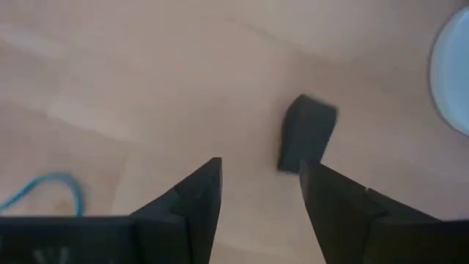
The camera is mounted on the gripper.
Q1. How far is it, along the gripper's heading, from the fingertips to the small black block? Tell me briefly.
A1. The gripper's remaining advance to be level with the small black block is 0.043 m.

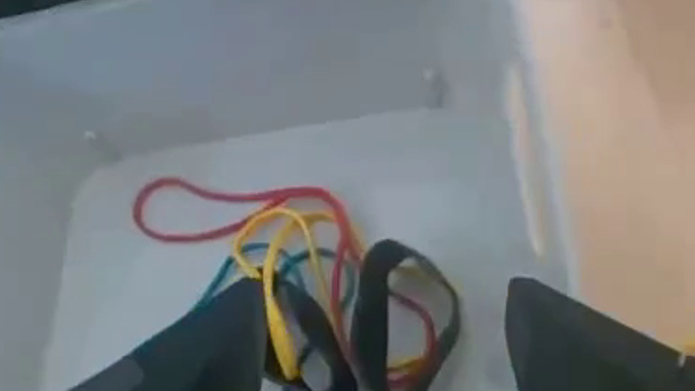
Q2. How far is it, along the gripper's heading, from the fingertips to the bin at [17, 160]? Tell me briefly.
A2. The gripper's remaining advance to be level with the bin at [17, 160] is 0.128 m.

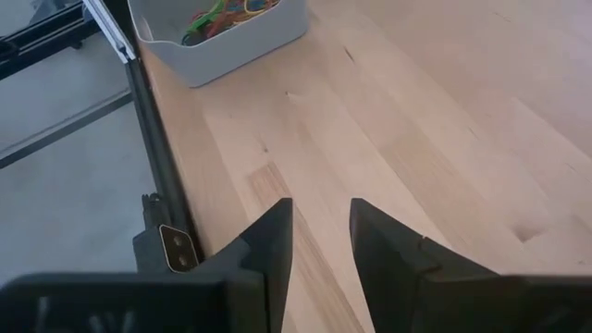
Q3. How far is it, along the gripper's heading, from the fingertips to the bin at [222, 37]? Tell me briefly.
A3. The gripper's remaining advance to be level with the bin at [222, 37] is 0.262 m.

